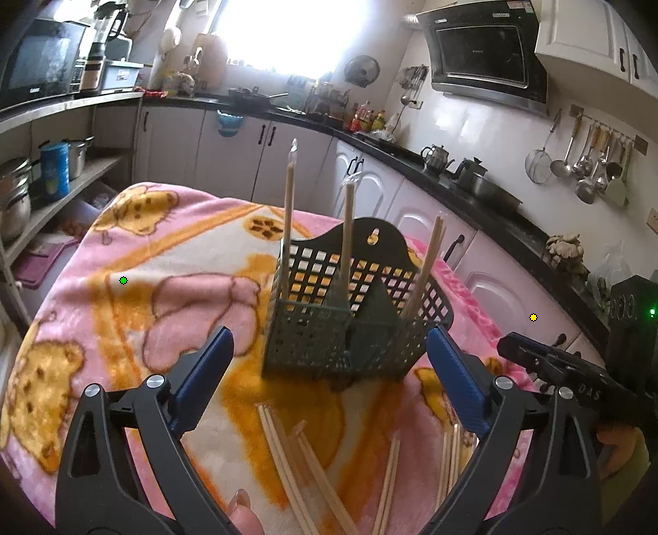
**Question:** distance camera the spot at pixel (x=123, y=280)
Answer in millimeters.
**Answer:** 244 mm

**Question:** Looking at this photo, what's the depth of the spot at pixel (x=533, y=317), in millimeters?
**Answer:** 423 mm

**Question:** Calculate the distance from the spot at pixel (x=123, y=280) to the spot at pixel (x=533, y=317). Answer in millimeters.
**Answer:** 751 mm

